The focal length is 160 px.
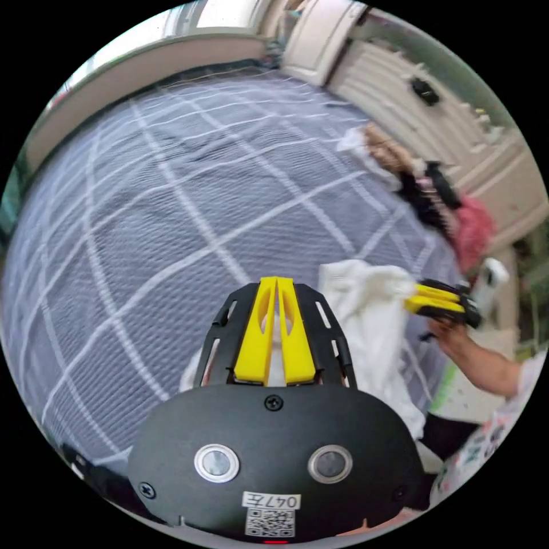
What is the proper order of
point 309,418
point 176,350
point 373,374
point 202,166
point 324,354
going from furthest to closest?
point 202,166, point 373,374, point 176,350, point 324,354, point 309,418

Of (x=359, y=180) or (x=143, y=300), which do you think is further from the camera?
(x=359, y=180)

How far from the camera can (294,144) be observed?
0.301 meters

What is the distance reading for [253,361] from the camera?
6.6 cm

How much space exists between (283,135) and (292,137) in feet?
0.073

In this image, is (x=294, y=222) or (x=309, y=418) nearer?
(x=309, y=418)

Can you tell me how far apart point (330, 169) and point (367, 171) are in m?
0.144

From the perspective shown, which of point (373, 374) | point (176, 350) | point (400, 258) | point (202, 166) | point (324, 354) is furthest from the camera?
point (400, 258)

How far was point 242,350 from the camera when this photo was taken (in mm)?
70

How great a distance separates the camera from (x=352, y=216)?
0.917ft

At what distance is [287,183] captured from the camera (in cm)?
26.3

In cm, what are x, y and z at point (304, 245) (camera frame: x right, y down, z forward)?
(4.2, -5.0, 23.8)

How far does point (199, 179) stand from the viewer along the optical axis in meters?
0.225

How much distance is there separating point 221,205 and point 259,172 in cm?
10.4

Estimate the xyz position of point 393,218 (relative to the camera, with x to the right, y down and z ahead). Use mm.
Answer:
(292, -149, 322)

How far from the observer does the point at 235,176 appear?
0.802 feet

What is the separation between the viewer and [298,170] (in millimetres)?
278

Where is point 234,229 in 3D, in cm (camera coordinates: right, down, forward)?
(-6.1, -7.1, 21.8)

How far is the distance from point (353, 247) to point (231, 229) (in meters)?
0.204

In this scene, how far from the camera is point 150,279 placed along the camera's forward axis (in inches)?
6.43

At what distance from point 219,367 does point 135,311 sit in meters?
0.170

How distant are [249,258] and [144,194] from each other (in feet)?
0.701

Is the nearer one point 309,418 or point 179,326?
point 309,418
